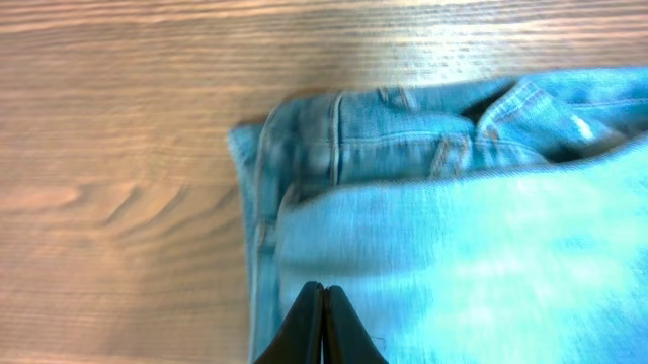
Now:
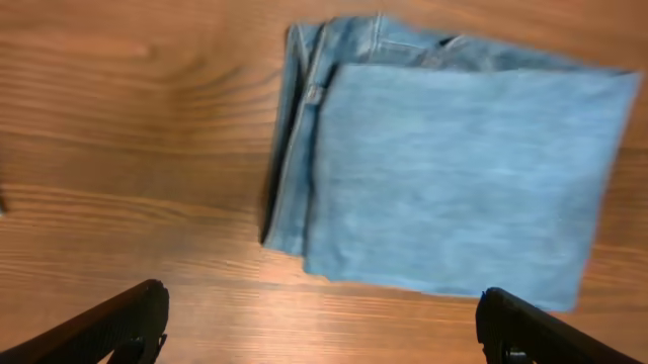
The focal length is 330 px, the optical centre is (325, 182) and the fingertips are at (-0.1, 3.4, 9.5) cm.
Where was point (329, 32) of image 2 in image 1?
[267, 142]
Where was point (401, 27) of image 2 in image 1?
[382, 110]
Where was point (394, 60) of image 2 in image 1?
[382, 165]
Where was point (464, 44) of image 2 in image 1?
[528, 102]
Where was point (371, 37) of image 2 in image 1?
[329, 143]
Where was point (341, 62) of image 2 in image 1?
[294, 183]
